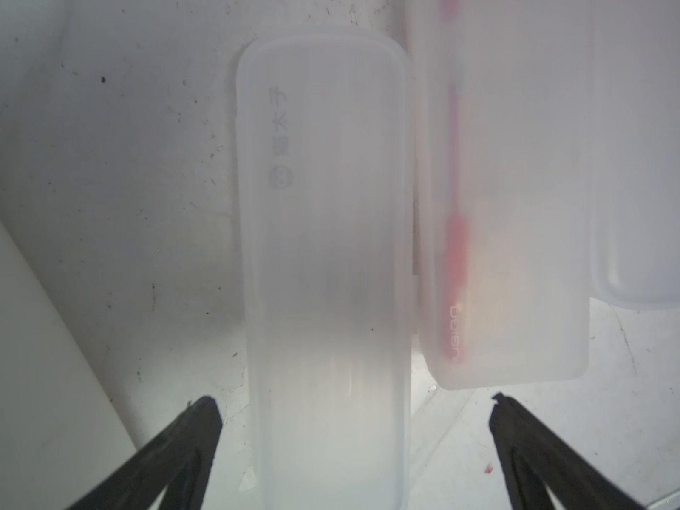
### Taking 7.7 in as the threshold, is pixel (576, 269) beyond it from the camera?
No

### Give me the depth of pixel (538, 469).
About 7.2 cm

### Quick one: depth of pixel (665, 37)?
About 12.1 cm

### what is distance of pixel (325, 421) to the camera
About 15.4 cm

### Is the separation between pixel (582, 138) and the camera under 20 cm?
Yes

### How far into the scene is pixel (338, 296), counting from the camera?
About 14.5 cm

